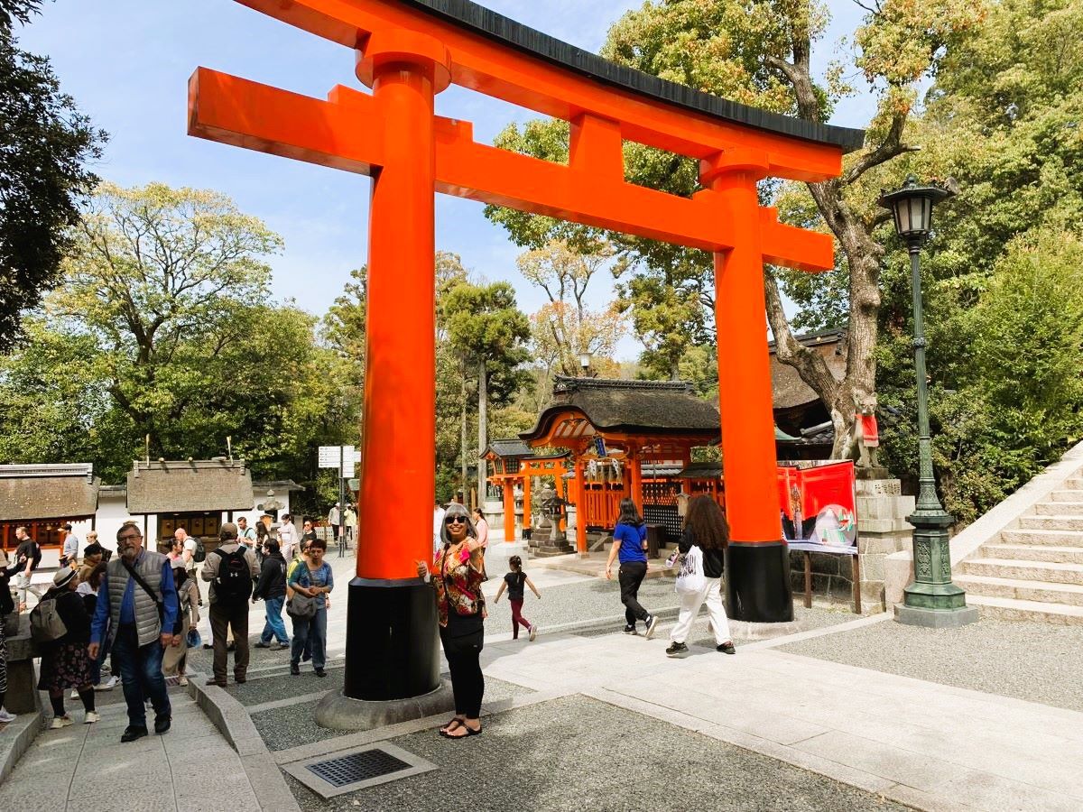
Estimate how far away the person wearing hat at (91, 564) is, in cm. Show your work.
Edge pixels: (95, 542), (86, 582)
True size ≈ 38.2 cm
Apparent size = √((95 − 86)² + (582 − 542)²) = 41 px
Focal length ≈ 700 px
Depth = focal length × true size ÷ apparent size = 700 × 38.2 ÷ 41 = 652.2 cm
